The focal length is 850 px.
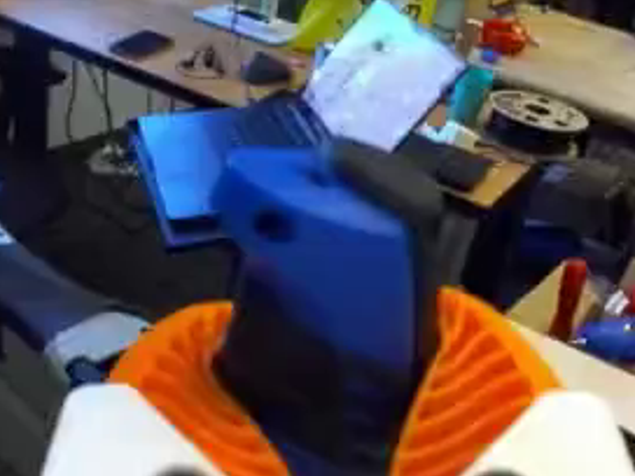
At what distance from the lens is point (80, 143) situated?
3.058 meters

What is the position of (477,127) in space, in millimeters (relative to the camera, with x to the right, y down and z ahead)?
(320, -222, 1715)

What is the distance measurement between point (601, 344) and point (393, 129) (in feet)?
1.205

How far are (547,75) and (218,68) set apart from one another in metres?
0.921

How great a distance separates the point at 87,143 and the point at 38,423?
273.4 centimetres

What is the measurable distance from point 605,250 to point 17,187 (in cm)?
176.3

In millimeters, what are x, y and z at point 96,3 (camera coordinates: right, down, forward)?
(-521, -555, 2030)

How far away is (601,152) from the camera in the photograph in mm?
2891

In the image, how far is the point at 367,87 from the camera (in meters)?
1.185

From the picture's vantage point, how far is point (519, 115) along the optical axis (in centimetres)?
165.5

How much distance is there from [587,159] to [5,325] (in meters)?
2.690

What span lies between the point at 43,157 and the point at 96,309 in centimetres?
161.3

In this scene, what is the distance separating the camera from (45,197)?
71.09 inches

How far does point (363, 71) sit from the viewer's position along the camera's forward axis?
121.3 cm

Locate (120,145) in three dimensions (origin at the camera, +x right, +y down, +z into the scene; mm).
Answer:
(-708, -331, 3074)

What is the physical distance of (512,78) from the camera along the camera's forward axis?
214.1 cm

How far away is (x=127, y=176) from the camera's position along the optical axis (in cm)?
292.5

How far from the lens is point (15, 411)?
1.538 feet
